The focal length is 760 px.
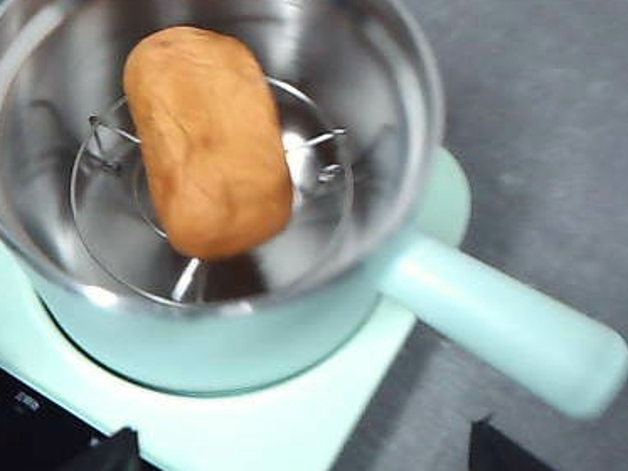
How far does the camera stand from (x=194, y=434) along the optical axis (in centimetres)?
28.3

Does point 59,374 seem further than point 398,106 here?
Yes

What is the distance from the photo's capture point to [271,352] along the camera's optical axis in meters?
0.260

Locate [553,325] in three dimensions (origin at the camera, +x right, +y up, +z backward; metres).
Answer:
(0.077, -0.029, -0.245)

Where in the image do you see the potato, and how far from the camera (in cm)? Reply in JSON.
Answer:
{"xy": [206, 142], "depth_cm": 24.6}

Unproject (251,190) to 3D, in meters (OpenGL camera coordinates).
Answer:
(-0.020, 0.014, -0.246)

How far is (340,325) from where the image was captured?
27.4 centimetres

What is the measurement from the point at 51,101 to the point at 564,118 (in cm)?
29.1

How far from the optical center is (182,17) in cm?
29.6

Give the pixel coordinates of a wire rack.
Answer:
(192, 268)

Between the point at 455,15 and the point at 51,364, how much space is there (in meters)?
0.320

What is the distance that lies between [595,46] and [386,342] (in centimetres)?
26.6

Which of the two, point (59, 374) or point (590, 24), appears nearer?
point (59, 374)

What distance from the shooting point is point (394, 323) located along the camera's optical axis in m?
0.312

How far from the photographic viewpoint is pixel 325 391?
0.969 ft

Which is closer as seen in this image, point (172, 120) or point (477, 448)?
point (477, 448)

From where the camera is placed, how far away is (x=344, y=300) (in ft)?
0.811

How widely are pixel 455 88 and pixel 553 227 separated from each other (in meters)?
0.101

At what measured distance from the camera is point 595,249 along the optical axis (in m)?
0.401
